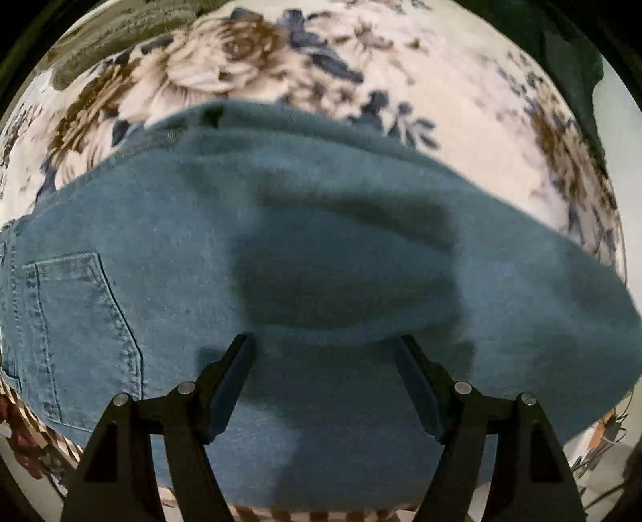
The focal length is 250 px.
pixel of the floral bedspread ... [401, 80]
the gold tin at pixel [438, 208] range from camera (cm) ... not in the image
